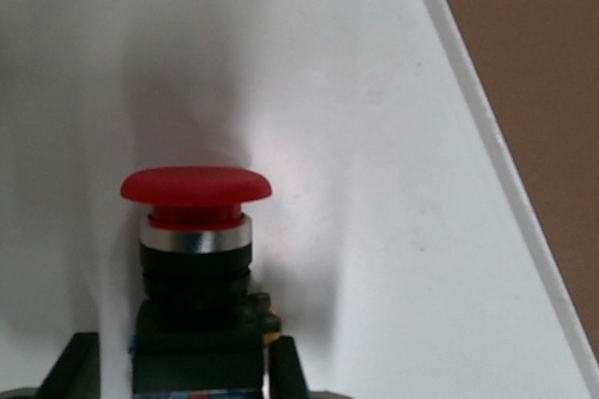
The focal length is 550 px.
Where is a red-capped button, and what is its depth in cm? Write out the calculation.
Pixel: (189, 199)
Opposite edges: (128, 198), (258, 198)
Apparent span = 258 - 128 = 130 px
Actual span: about 3.3 cm
Depth = focal length * actual span / apparent span = 550 * 3.3 / 130 = 14.0 cm
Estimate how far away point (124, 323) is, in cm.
16.8
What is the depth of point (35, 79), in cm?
16.0
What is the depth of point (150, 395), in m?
0.140
